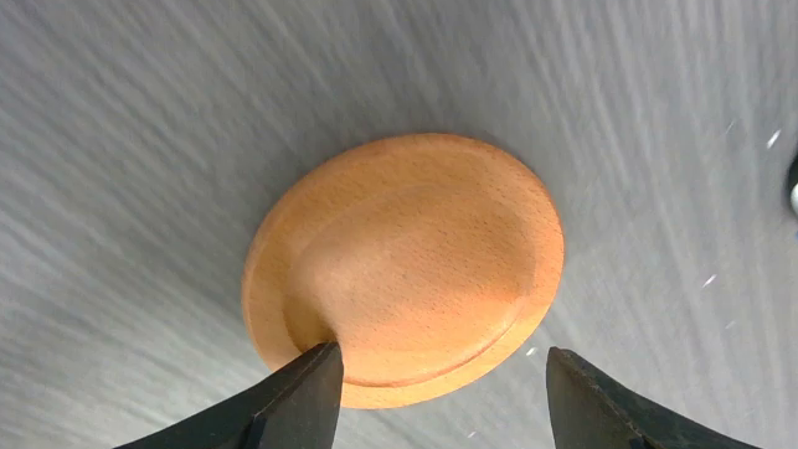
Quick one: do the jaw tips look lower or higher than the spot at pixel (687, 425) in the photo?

Higher

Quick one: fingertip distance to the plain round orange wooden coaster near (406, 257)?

About 0.03 meters

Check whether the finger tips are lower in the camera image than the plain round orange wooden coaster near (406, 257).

Yes

